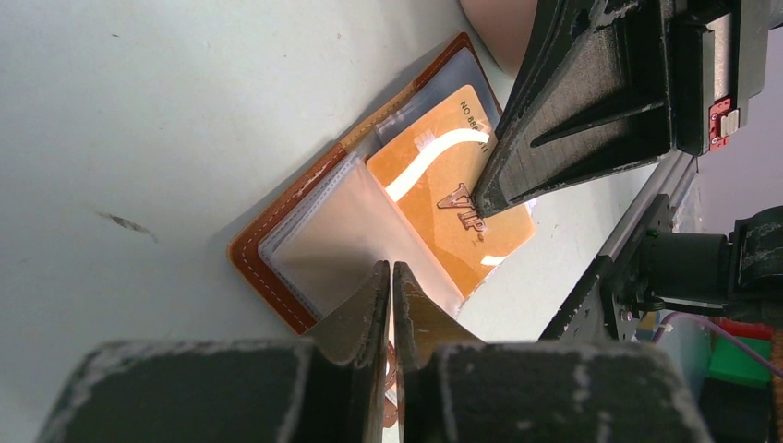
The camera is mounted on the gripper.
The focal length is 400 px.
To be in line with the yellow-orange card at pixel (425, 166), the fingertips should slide 1.4 centimetres right.
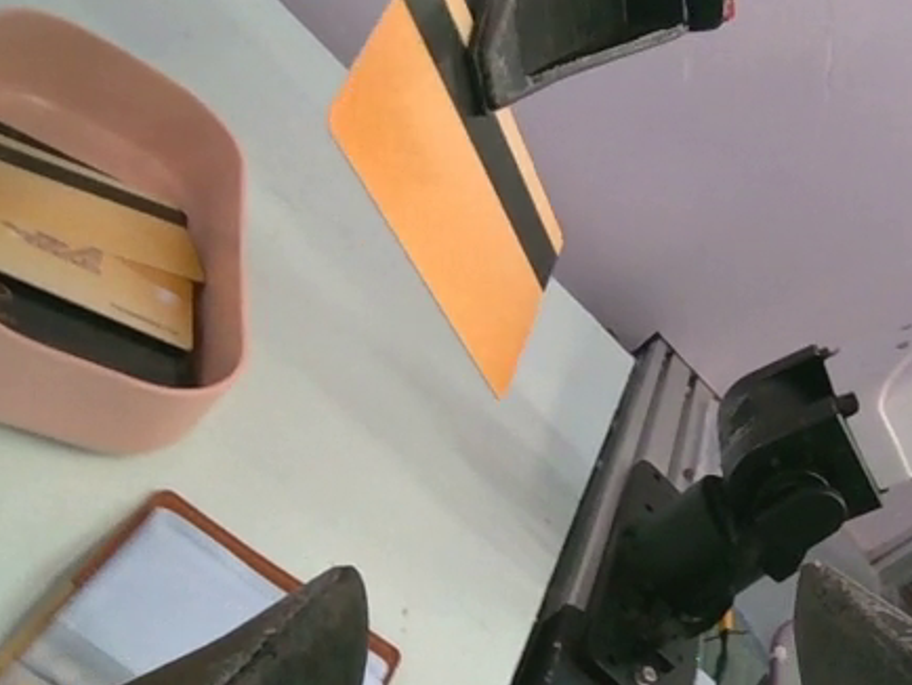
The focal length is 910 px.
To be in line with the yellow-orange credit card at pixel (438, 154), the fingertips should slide 2.9 centimetres left.
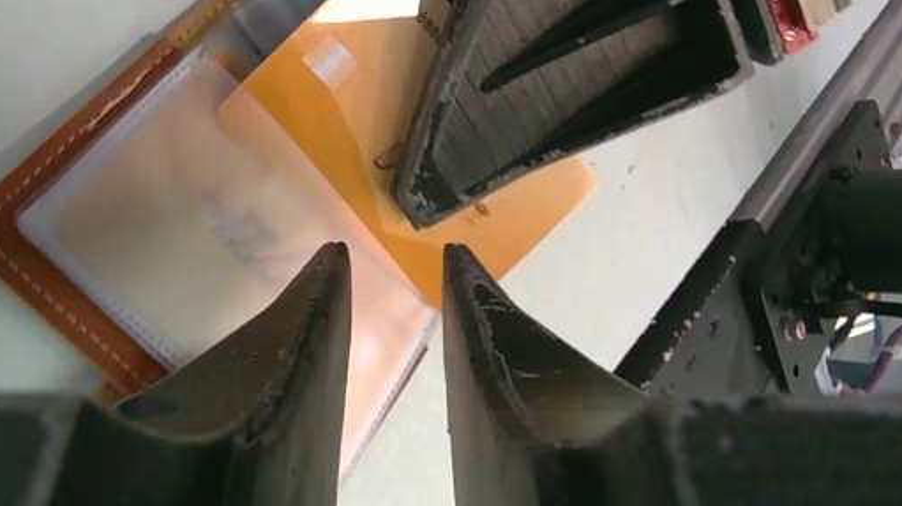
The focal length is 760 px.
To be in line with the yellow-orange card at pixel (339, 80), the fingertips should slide 1.2 centimetres left.
